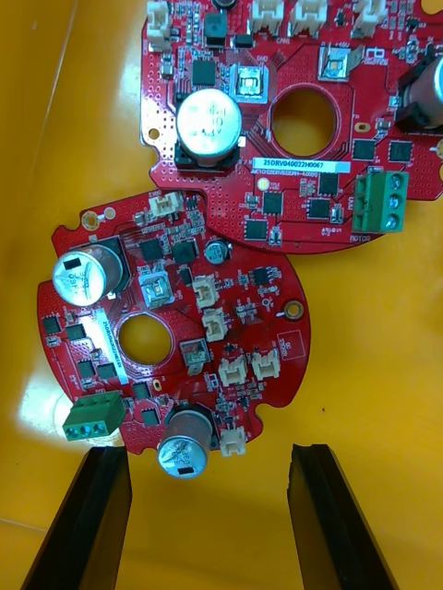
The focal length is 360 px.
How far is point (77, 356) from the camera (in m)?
0.13
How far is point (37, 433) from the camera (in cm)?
13.7
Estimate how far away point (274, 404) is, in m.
0.12
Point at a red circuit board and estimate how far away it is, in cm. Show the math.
Location: (369, 101)
Endpoints: (141, 126), (396, 126)
Span in the image = 396 - 141 = 255 px
Physical span: about 7.2 cm
Depth = focal length * physical span / span in the image = 360 * 7.2 / 255 = 10.2 cm
